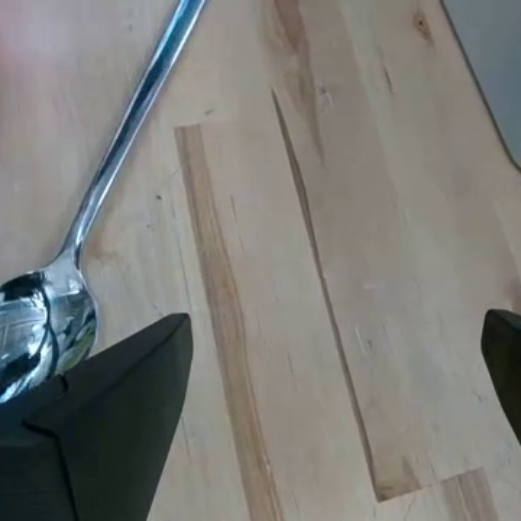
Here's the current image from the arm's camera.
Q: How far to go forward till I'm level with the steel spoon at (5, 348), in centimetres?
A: The forward distance from the fingertips along the gripper's pointing direction to the steel spoon at (5, 348) is 2.1 cm.
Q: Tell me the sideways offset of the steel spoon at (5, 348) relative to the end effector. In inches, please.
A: Measured left/right from the fingertips, the steel spoon at (5, 348) sits 3.8 in to the left.
